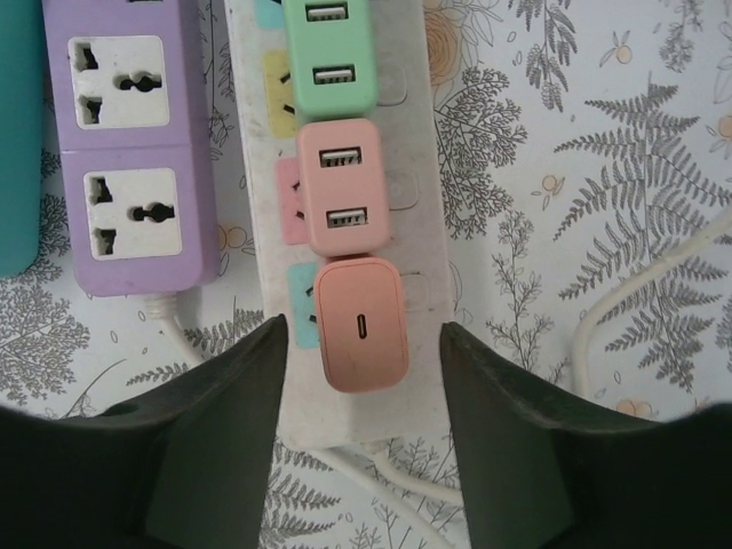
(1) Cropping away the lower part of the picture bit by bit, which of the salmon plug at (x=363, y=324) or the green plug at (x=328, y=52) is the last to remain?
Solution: the green plug
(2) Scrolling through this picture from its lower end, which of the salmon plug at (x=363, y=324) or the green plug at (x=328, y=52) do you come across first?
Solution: the salmon plug
